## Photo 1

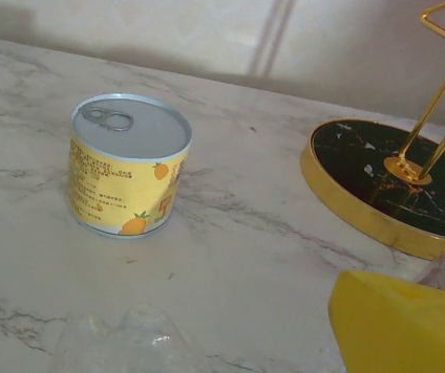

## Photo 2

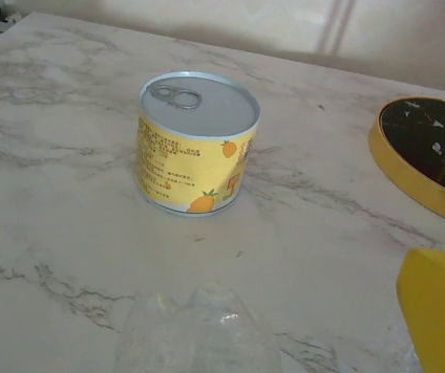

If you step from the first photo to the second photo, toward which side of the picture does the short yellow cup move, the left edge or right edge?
right edge
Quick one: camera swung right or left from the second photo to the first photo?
right
